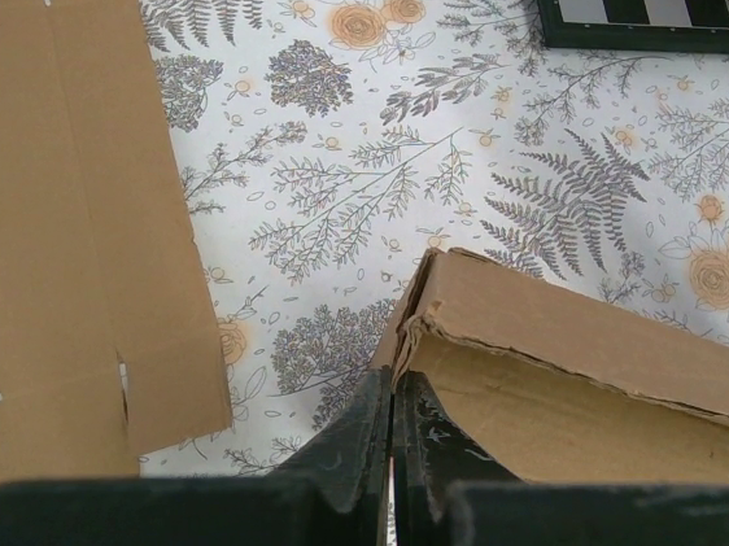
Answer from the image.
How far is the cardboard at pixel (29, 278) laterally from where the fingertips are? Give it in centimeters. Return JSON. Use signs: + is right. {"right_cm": -21.5}
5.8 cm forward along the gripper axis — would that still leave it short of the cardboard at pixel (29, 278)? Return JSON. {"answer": true}
